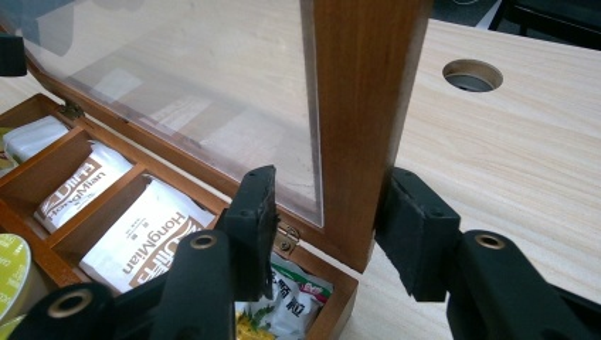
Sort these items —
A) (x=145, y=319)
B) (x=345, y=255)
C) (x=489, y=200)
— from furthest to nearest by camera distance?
(x=489, y=200), (x=345, y=255), (x=145, y=319)

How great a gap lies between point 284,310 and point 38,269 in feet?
0.38

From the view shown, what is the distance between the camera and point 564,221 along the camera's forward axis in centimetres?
18.5

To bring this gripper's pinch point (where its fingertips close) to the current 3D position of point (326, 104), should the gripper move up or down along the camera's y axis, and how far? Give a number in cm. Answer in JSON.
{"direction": "up", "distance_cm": 2.1}

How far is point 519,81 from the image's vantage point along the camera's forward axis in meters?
0.27

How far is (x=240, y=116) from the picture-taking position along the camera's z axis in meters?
0.09

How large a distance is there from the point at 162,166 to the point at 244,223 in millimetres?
116

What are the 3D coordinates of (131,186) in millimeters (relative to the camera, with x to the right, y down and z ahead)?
(-91, 9, 165)

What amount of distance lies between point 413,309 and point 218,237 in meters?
0.14

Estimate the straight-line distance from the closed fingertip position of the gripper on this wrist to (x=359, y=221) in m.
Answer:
0.03

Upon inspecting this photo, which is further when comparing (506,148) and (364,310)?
(506,148)

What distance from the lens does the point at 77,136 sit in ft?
0.63

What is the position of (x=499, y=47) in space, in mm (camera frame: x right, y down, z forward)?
(195, -120, 298)

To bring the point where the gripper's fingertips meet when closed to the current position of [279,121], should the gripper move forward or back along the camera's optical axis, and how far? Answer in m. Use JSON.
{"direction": "back", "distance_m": 0.031}

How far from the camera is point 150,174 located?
16.8 cm

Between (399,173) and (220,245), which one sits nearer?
(220,245)

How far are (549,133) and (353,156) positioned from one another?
234mm

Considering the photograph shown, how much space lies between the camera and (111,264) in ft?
0.48

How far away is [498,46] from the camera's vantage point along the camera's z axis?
30.0cm

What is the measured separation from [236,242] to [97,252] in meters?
0.12

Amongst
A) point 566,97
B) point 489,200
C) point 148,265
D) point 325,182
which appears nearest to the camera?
point 325,182

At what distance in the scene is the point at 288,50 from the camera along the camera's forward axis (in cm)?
6.4

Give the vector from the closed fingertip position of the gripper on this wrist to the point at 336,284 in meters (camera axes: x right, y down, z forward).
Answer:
(0.006, 0.039, 0.009)

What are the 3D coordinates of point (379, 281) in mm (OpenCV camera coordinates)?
(45, 63, 174)

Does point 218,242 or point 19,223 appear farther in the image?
point 19,223

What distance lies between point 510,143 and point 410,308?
0.15 m

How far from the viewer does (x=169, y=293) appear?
0.05 m
